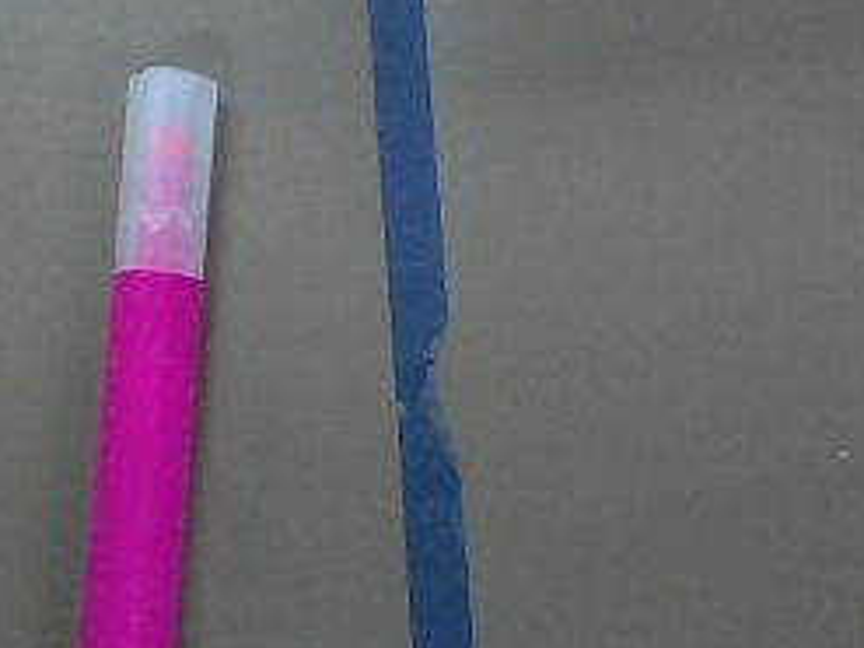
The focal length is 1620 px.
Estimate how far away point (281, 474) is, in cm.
27.2
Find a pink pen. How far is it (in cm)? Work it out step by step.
Location: (138, 513)
Edge pixels: (96, 480), (186, 488)
Size in the image = √((186 − 96)² + (488 − 480)²) = 90 px
True size ≈ 1.5 cm
Distance = focal length × true size / size in the image = 1620 × 1.5 / 90 = 27.0 cm
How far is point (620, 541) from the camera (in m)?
0.264
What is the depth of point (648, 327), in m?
0.271
